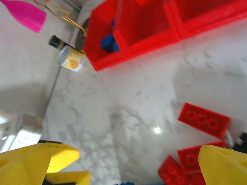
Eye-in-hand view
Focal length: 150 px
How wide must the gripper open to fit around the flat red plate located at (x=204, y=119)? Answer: Something like 1.2 inches.
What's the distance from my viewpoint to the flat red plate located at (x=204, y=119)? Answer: Estimated at 8.7 inches.
